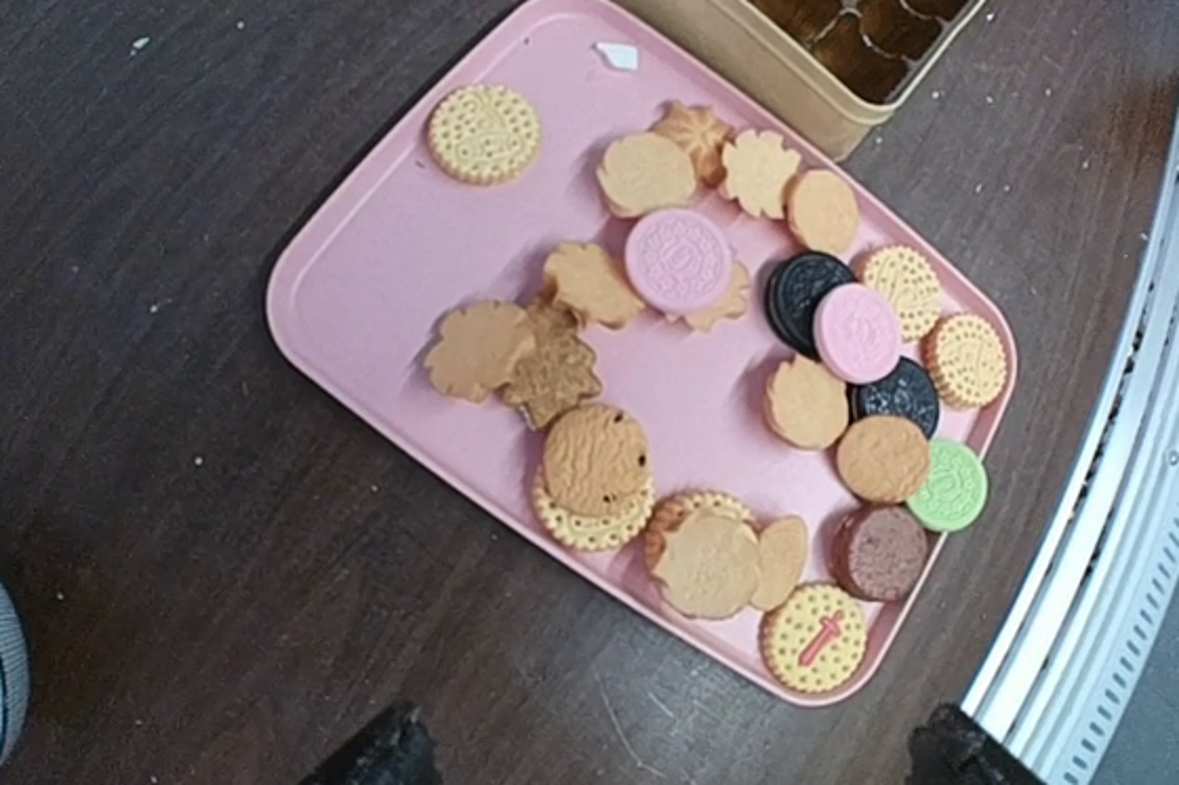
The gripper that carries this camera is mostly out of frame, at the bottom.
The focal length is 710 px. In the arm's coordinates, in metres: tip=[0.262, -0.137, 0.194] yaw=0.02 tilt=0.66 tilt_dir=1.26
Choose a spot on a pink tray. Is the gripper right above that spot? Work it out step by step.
Pink tray: at (407, 245)
Going straight down, the gripper lands at: (557, 603)
Offset right in the picture ≈ -0.068 m
Offset up in the picture ≈ 0.141 m
Picture right, in the arm's axes = (cos(yaw), sin(yaw)) = (cos(0.02), sin(0.02)) = (1.000, 0.020)
Picture up, in the arm's axes = (-sin(yaw), cos(yaw)) = (-0.020, 1.000)
Move = offset right * picture right + offset up * picture up = -0.068 * (1.000, 0.020) + 0.141 * (-0.020, 1.000) = (-0.071, 0.140) m
Target = tip + move = (0.262, -0.137) + (-0.071, 0.140) = (0.191, 0.003) m
Distance to move = sqrt((-0.071)^2 + 0.140^2) = 0.157 m
Lined up (within 0.02 m)? 0.157 >= 0.02, so no
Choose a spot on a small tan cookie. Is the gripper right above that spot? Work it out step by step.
Small tan cookie: at (805, 396)
Going straight down, the gripper lands at: (557, 603)
Offset right in the picture ≈ 0.100 m
Offset up in the picture ≈ 0.086 m
Picture right, in the arm's axes = (cos(yaw), sin(yaw)) = (cos(0.02), sin(0.02)) = (1.000, 0.020)
Picture up, in the arm's axes = (-sin(yaw), cos(yaw)) = (-0.020, 1.000)
Move = offset right * picture right + offset up * picture up = 0.100 * (1.000, 0.020) + 0.086 * (-0.020, 1.000) = (0.098, 0.088) m
Target = tip + move = (0.262, -0.137) + (0.098, 0.088) = (0.360, -0.049) m
Distance to move = sqrt(0.098^2 + 0.088^2) = 0.132 m
Lined up (within 0.02 m)? 0.132 >= 0.02, so no
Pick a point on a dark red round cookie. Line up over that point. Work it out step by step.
Dark red round cookie: at (881, 550)
Going straight down, the gripper lands at: (557, 603)
Offset right in the picture ≈ 0.135 m
Offset up in the picture ≈ 0.019 m
Picture right, in the arm's axes = (cos(yaw), sin(yaw)) = (cos(0.02), sin(0.02)) = (1.000, 0.020)
Picture up, in the arm's axes = (-sin(yaw), cos(yaw)) = (-0.020, 1.000)
Move = offset right * picture right + offset up * picture up = 0.135 * (1.000, 0.020) + 0.019 * (-0.020, 1.000) = (0.135, 0.022) m
Target = tip + move = (0.262, -0.137) + (0.135, 0.022) = (0.397, -0.115) m
Distance to move = sqrt(0.135^2 + 0.022^2) = 0.137 m
Lined up to begin with (within 0.02 m)? 0.137 >= 0.02, so no
